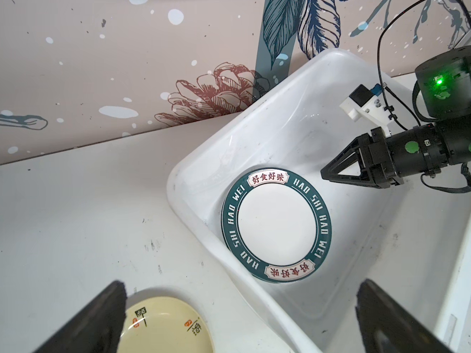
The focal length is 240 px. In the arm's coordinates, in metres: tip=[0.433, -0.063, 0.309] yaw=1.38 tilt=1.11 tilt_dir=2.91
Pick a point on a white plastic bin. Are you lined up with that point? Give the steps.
White plastic bin: at (409, 232)
Where the gripper would land if it went straight down: (219, 332)
Offset right in the image ≈ 0.307 m
Offset up in the image ≈ 0.125 m
Image right, in the arm's axes = (cos(yaw), sin(yaw)) = (cos(1.38), sin(1.38)) = (0.190, 0.982)
Image up, in the arm's axes = (-sin(yaw), cos(yaw)) = (-0.982, 0.190)
Move = offset right × image right + offset up × image up = 0.307 × (0.190, 0.982) + 0.125 × (-0.982, 0.190) = (-0.064, 0.325) m
New position = tip + move = (0.433, -0.063) + (-0.064, 0.325) = (0.369, 0.262) m
Distance to move = √((-0.064)² + 0.325²) = 0.331 m
Lined up (within 0.02 m)? 0.331 ≥ 0.02, so no
